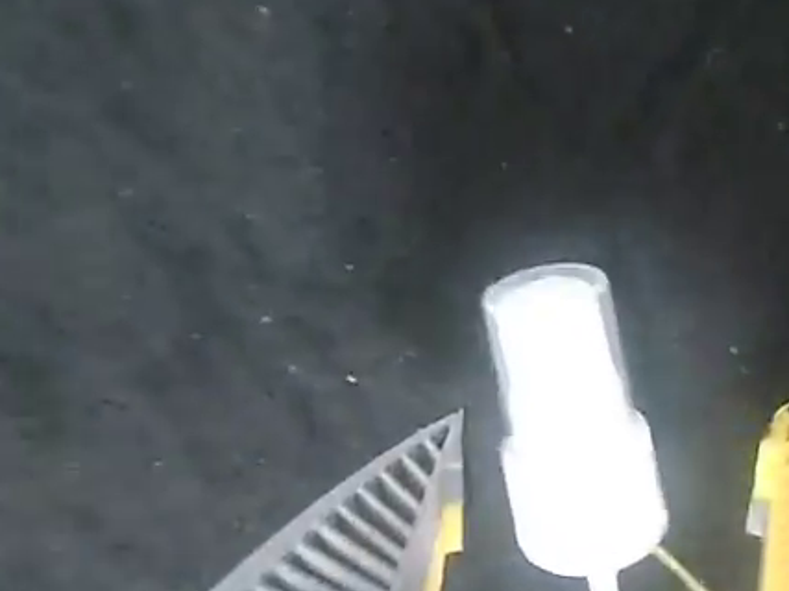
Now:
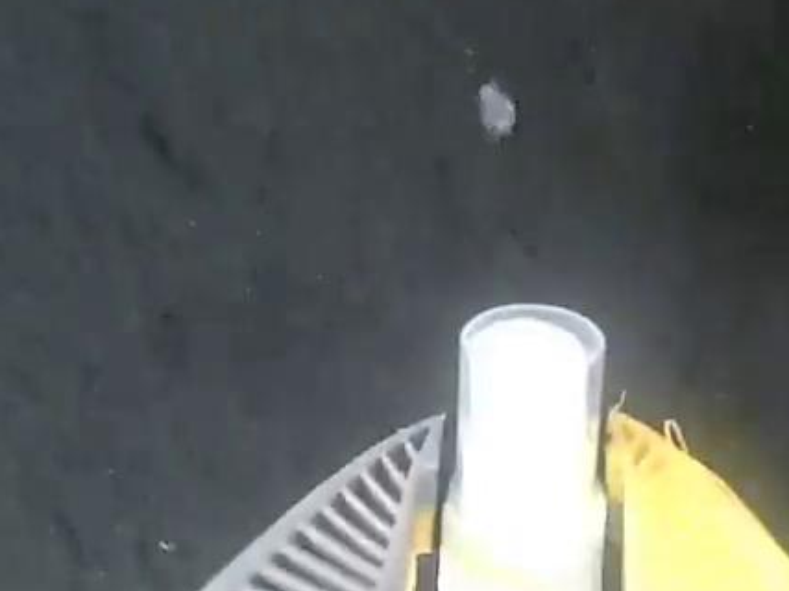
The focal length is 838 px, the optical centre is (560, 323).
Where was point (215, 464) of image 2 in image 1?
[157, 554]
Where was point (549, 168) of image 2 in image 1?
[700, 0]
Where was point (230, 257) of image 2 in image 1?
[90, 234]
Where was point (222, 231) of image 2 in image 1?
[61, 190]
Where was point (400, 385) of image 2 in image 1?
[460, 390]
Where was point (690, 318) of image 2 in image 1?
out of view
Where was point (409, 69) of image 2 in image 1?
out of view
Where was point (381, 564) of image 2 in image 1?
on the gripper
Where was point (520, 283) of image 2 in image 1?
[654, 206]
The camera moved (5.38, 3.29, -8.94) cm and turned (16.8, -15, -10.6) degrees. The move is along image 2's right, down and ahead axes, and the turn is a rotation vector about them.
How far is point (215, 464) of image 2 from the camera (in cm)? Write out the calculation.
Match in image 1: (157, 554)
Lens distortion: small
With the camera's turn undone = (157, 554) rotated by (-16.8, 15, 10.6) degrees = (314, 747)
Disparity in y = 747 - 464 = 283 px
Pixels from centre = 747 - 323 = 424 px
Depth = (focal length * move down - pixels from centre * move ahead) / disparity = (838 * 3.29 - 424 * (-8.94)) / 283 = (2757.02 - (-3790.56)) / 283 = 6547.58 / 283 = 23.1 cm
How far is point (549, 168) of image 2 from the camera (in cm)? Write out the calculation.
Match in image 1: (700, 0)
Lens distortion: small
With the camera's turn undone = (700, 0) rotated by (-16.8, 15, 10.6) degrees = (962, 296)
Disparity in x = 962 - 549 = 413 px
Pixels from centre = 962 - 560 = 402 px
Depth = (focal length * move right - pixels from centre * move ahead) / disparity = (838 * 5.38 - 402 * (-8.94)) / 413 = (4508.44 - (-3593.88)) / 413 = 8102.32 / 413 = 19.6 cm
